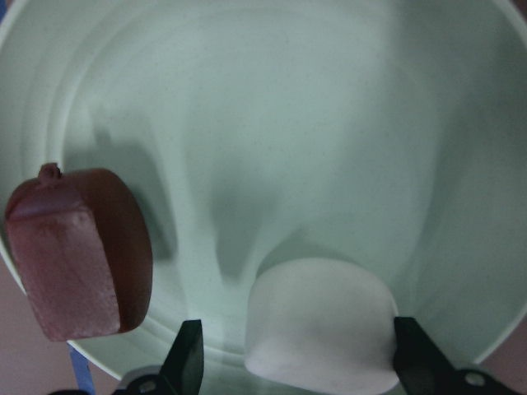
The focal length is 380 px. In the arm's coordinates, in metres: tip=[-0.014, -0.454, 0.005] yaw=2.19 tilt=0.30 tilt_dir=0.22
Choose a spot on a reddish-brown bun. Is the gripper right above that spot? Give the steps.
Reddish-brown bun: at (78, 251)
Going straight down, the gripper lands at: (295, 335)
Error right in the picture ≈ -0.069 m
Error up in the picture ≈ 0.053 m
Picture right, in the arm's axes = (cos(yaw), sin(yaw)) = (cos(2.19), sin(2.19)) = (-0.580, 0.814)
Picture up, in the arm's axes = (-sin(yaw), cos(yaw)) = (-0.814, -0.580)
Move = error right × picture right + error up × picture up = -0.069 × (-0.580, 0.814) + 0.053 × (-0.814, -0.580) = (-0.003, -0.087) m
New position = tip + move = (-0.014, -0.454) + (-0.003, -0.087) = (-0.017, -0.541) m
Distance to move = √((-0.003)² + (-0.087)²) = 0.087 m
Lined up (within 0.02 m)? 0.087 ≥ 0.02, so no
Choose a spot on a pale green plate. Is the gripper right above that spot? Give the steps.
Pale green plate: at (288, 123)
Going straight down, the gripper lands at: (295, 335)
Error right in the picture ≈ -0.004 m
Error up in the picture ≈ 0.088 m
Picture right, in the arm's axes = (cos(yaw), sin(yaw)) = (cos(2.19), sin(2.19)) = (-0.580, 0.814)
Picture up, in the arm's axes = (-sin(yaw), cos(yaw)) = (-0.814, -0.580)
Move = error right × picture right + error up × picture up = -0.004 × (-0.580, 0.814) + 0.088 × (-0.814, -0.580) = (-0.069, -0.054) m
New position = tip + move = (-0.014, -0.454) + (-0.069, -0.054) = (-0.083, -0.508) m
Distance to move = √((-0.069)² + (-0.054)²) = 0.088 m
Lined up (within 0.02 m)? 0.088 ≥ 0.02, so no
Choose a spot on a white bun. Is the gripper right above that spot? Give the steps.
White bun: at (317, 324)
Going straight down, the gripper lands at: (295, 335)
Error right in the picture ≈ 0.008 m
Error up in the picture ≈ 0.021 m
Picture right, in the arm's axes = (cos(yaw), sin(yaw)) = (cos(2.19), sin(2.19)) = (-0.580, 0.814)
Picture up, in the arm's axes = (-sin(yaw), cos(yaw)) = (-0.814, -0.580)
Move = error right × picture right + error up × picture up = 0.008 × (-0.580, 0.814) + 0.021 × (-0.814, -0.580) = (-0.022, -0.006) m
New position = tip + move = (-0.014, -0.454) + (-0.022, -0.006) = (-0.036, -0.460) m
Distance to move = √((-0.022)² + (-0.006)²) = 0.023 m
Lined up (within 0.02 m)? 0.023 ≥ 0.02, so no
